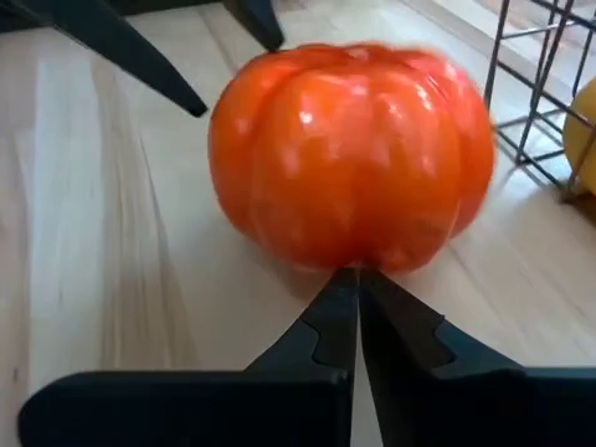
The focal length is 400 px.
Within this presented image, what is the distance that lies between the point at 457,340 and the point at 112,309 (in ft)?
0.346

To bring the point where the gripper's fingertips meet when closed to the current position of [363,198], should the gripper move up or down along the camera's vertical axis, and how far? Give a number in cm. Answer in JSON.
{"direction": "up", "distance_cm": 2.4}

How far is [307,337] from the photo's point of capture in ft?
0.225

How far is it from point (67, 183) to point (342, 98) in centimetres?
12.8

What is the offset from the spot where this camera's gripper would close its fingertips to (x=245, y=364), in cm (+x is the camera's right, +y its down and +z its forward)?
(-3.3, 2.2, 0.8)

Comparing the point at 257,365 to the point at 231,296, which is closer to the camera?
the point at 257,365

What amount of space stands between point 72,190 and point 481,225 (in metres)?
0.159

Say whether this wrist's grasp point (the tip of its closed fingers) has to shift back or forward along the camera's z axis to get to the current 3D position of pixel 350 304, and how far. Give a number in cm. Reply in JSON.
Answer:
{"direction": "back", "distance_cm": 2.7}

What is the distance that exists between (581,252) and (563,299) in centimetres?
2.4

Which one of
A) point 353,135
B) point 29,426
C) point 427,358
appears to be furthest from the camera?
point 353,135

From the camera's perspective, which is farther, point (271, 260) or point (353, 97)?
point (271, 260)

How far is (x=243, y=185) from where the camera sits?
4.17 inches

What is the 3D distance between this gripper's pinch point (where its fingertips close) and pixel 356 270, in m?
0.009

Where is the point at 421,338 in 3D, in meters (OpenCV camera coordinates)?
(0.021, 0.019, 0.067)

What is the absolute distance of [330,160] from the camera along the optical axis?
9.1 centimetres

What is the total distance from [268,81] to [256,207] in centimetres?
3.2

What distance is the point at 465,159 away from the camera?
100mm

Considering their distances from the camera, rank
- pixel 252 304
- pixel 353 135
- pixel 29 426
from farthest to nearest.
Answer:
1. pixel 252 304
2. pixel 353 135
3. pixel 29 426

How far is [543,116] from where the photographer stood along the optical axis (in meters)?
0.189

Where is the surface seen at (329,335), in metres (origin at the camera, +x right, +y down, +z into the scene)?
(0.005, 0.019, 0.069)

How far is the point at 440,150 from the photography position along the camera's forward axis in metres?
0.093

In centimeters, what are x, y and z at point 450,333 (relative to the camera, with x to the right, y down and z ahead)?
(2.6, 1.9, 6.8)

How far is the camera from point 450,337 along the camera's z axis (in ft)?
0.220

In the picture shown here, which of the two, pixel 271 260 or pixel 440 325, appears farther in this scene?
pixel 271 260

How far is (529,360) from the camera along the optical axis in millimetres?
113

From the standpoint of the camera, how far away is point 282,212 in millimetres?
99
